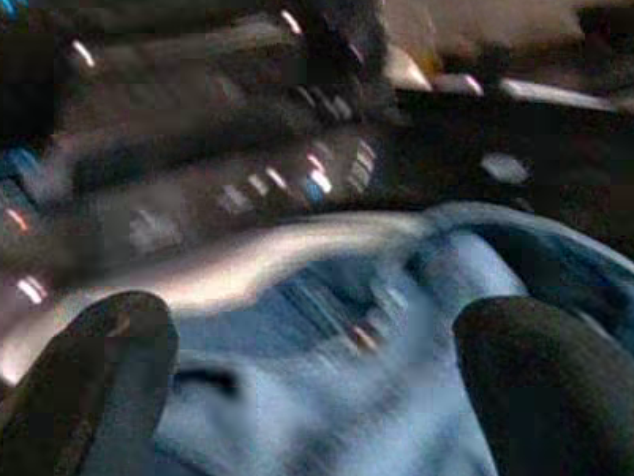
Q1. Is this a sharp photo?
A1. No, it is grainy and quite blurry, with streaked highlights that suggest motion.

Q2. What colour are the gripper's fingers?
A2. They are a dark brownish black.

Q3. How far is the point at (383, 405) from where the picture was taken? Round it. Tell me briefly.
A3. It's about 24 centimetres away.

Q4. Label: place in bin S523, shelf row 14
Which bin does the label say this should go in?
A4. Bin S523

Q5. Say the depth of the point at (301, 8). Round it. Tell me briefly.
A5. I'd estimate 55 centimetres.

Q6. Find the distance between the point at (64, 448) and the camera. Round it. Tell me briefly.
A6. Roughly 6 centimetres.

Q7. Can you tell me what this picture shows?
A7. Two dark, rounded gripper fingers reach toward a crumpled-looking bluish material with a pale curved edge, with a dark, cluttered background behind it.

